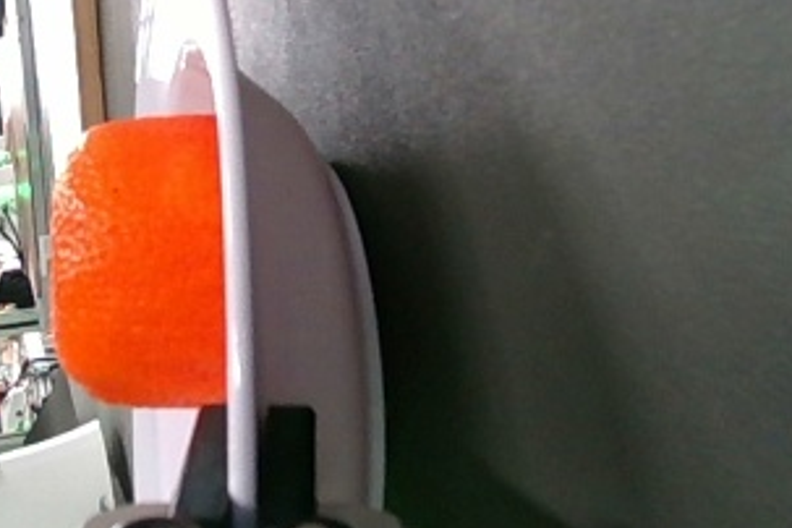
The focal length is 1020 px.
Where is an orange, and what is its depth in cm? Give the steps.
Position in the image: (134, 205)
Opposite edges: (138, 118), (138, 406)
Apparent size = 406 - 118 = 288 px
True size ≈ 5.5 cm
Depth = focal length × true size / apparent size = 1020 × 5.5 / 288 = 19.5 cm
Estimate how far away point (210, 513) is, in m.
0.128
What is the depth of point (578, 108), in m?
0.133
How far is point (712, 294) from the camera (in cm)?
11.1
